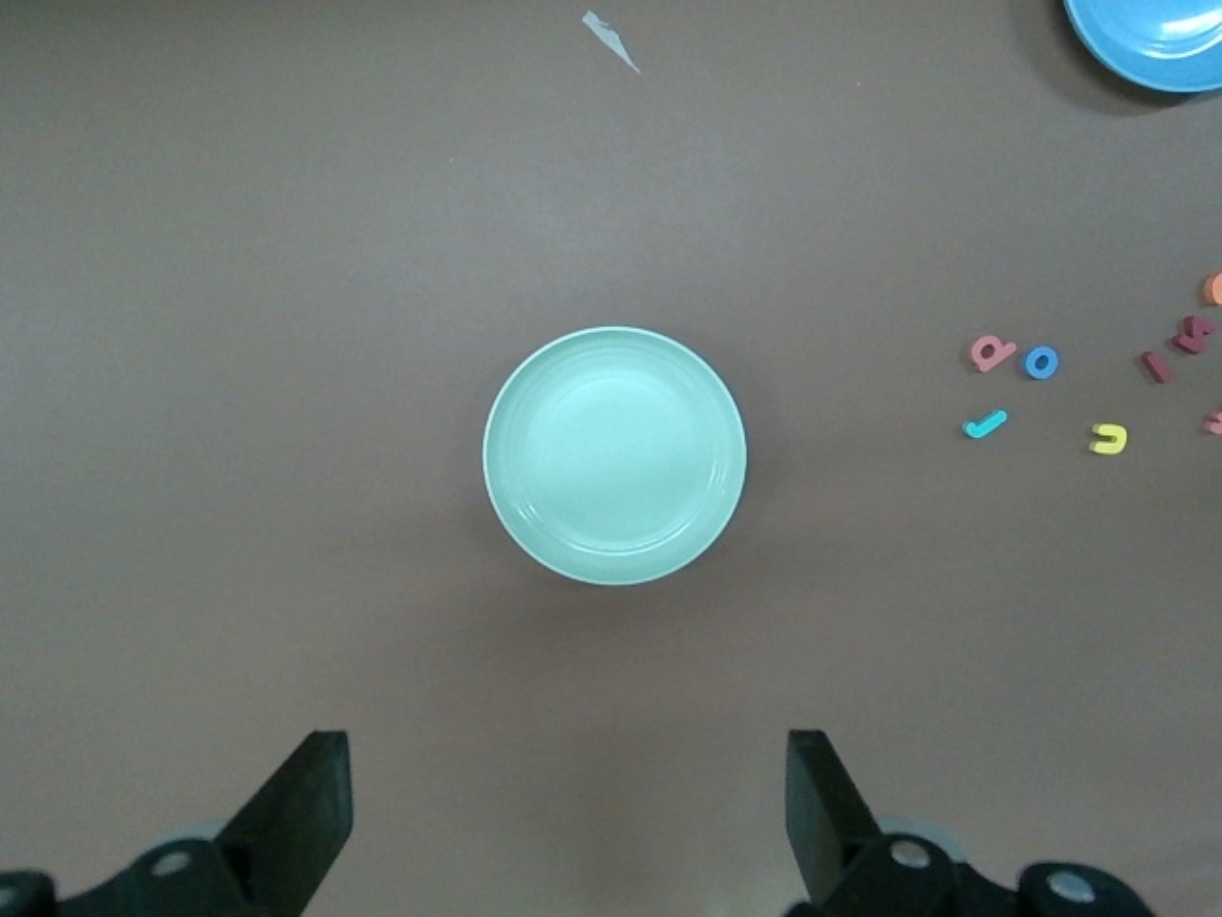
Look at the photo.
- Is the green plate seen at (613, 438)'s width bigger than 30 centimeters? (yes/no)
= no
